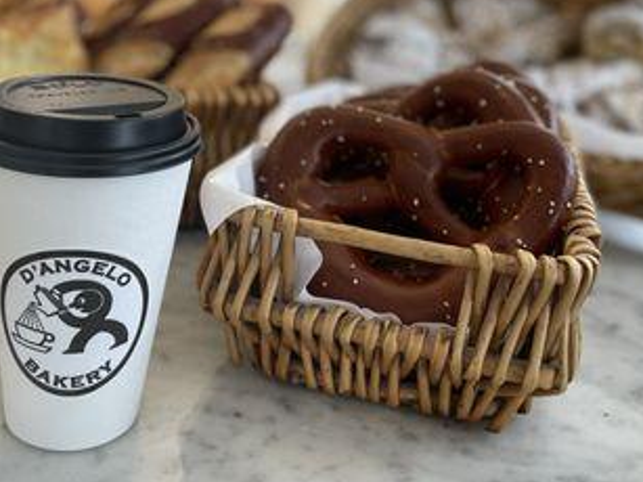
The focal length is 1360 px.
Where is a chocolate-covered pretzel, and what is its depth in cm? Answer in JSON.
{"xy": [417, 200], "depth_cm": 60.5}
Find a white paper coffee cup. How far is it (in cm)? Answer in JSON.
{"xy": [78, 244], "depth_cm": 51.5}
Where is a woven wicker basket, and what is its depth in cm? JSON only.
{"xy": [208, 110], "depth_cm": 74.1}
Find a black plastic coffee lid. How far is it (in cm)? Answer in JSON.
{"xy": [82, 126], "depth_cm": 50.2}
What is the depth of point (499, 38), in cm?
98.7
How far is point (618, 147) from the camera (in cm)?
80.9
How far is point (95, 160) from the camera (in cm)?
50.2
